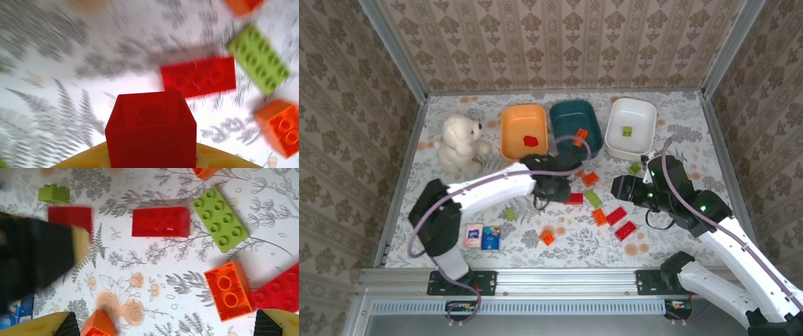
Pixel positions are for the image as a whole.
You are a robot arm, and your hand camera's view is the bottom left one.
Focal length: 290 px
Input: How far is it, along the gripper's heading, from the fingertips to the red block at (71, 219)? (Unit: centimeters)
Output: 16.4 cm along the approach axis.
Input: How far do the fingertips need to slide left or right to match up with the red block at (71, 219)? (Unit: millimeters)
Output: Looks like 82 mm left.
